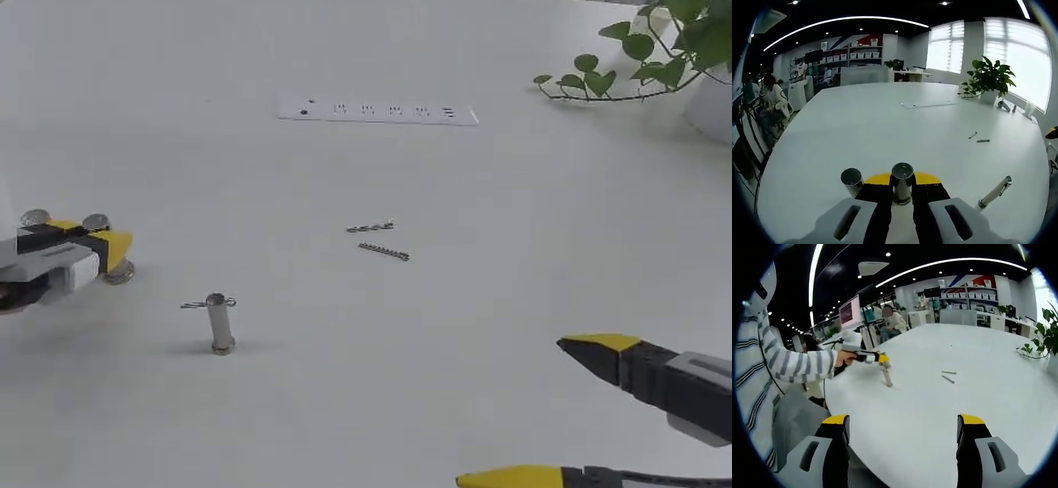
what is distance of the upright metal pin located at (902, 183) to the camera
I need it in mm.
Around 93mm
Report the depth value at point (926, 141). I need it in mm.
Around 235mm
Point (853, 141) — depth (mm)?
Around 228mm
